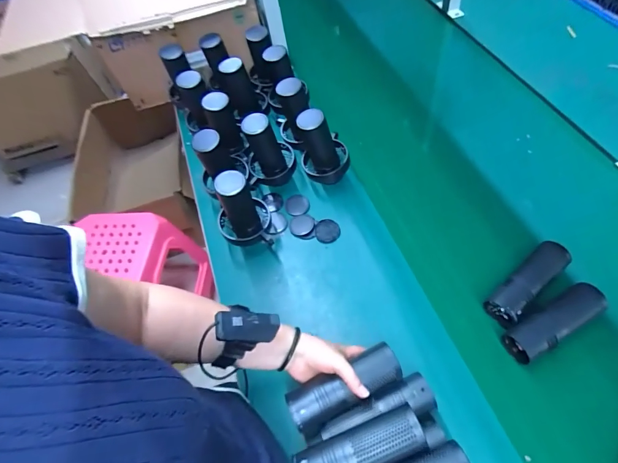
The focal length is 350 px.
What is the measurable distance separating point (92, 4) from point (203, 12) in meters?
0.669

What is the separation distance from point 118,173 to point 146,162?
0.444 ft

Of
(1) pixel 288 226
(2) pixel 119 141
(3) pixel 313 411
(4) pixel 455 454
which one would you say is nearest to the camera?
(4) pixel 455 454

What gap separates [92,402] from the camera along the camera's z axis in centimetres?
19.3

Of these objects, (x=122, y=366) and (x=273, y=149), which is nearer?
(x=122, y=366)

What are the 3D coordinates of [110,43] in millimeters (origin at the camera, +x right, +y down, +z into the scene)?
(-452, -431, 829)

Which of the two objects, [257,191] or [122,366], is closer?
[122,366]

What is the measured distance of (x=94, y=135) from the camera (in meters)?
1.629

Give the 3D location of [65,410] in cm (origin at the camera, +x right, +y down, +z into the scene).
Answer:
(-12.2, 9.0, 18.4)

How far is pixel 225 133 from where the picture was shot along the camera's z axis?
2.423ft

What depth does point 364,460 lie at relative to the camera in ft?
1.362

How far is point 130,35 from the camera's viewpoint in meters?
0.826

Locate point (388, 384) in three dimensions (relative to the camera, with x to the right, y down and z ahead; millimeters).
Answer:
(115, 219, 494)

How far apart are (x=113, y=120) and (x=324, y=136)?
1.410 metres

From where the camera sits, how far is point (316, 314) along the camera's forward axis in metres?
0.604

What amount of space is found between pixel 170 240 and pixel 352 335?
0.830m

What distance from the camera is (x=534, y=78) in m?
1.028

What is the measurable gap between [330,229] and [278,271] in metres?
0.133

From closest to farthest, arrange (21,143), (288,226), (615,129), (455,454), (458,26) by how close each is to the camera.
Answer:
(455,454), (288,226), (615,129), (458,26), (21,143)

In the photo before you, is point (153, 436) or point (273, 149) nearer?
point (153, 436)

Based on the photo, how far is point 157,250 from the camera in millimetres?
1151

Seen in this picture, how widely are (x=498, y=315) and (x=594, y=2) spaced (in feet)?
5.223

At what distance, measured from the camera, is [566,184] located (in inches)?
28.29
